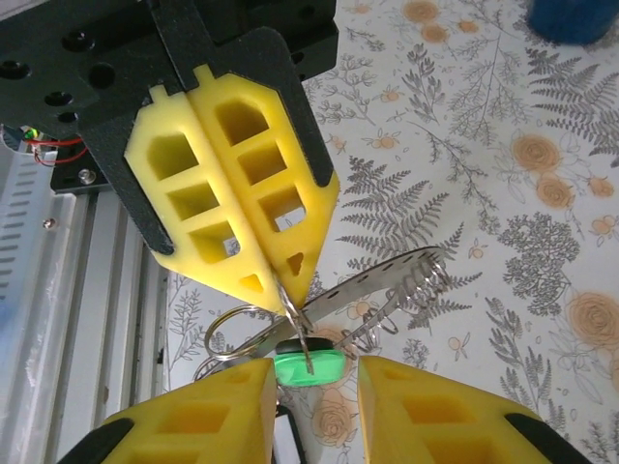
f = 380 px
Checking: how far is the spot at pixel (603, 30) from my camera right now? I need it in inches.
About 14.7 in
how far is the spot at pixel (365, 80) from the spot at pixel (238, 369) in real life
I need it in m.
About 0.354 m
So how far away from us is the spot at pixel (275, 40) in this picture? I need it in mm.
About 87 mm
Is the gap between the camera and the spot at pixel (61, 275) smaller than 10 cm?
No
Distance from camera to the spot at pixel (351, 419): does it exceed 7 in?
Yes
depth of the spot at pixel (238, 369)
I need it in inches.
About 3.3 in
